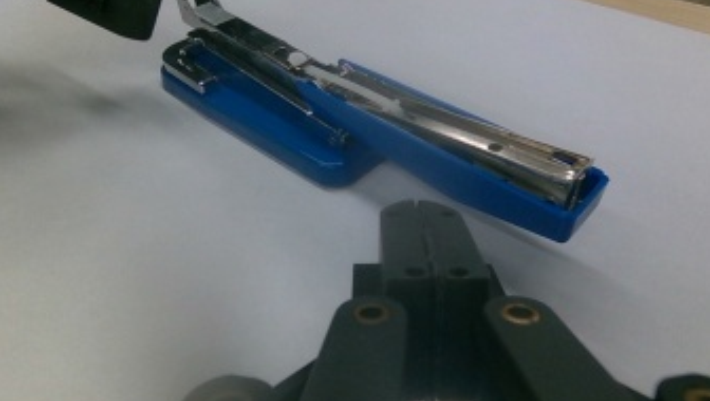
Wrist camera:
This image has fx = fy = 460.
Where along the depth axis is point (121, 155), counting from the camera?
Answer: 0.20 m
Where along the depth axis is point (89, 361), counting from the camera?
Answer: 0.14 m
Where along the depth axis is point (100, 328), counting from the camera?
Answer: 0.14 m
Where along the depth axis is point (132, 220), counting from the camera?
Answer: 0.18 m
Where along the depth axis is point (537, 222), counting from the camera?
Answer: 0.13 m
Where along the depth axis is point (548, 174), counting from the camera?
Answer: 0.12 m
